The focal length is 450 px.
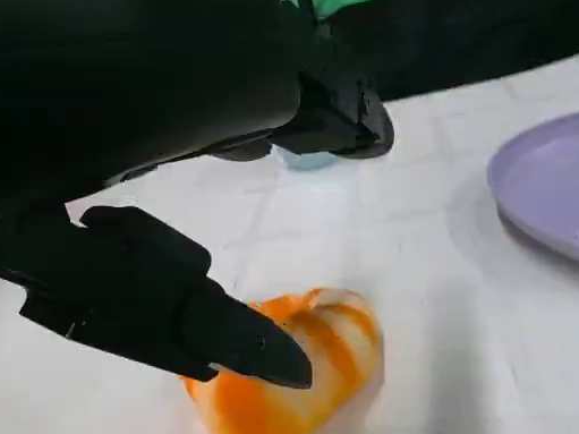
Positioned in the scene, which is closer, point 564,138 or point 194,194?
point 564,138

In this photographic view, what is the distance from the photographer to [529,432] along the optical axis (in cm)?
18.7

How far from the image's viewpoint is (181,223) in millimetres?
455

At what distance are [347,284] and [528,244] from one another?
0.12m

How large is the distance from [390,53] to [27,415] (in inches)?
27.48

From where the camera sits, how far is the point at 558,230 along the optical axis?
28.7cm

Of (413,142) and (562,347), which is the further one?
(413,142)

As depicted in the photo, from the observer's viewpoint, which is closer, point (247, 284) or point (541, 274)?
point (541, 274)

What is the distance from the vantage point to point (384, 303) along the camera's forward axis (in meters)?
0.28

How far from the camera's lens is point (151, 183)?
578mm

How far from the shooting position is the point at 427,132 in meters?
0.48

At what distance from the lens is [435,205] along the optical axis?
0.36 m

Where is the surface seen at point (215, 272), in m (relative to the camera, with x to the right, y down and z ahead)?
(-0.060, 0.046, 0.365)

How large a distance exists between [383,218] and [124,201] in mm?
329

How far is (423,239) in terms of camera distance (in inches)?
12.89

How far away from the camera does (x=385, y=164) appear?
444mm

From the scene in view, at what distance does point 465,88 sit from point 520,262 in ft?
1.12

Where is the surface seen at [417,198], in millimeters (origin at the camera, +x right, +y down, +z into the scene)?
(109, -15, 377)

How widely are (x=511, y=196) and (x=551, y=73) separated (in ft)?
0.98

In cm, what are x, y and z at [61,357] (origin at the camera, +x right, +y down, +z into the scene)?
(-16.6, 10.3, 32.5)

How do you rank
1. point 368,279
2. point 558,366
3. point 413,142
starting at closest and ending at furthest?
point 558,366
point 368,279
point 413,142

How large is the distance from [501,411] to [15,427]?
286mm

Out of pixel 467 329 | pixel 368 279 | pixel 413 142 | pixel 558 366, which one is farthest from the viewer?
pixel 413 142
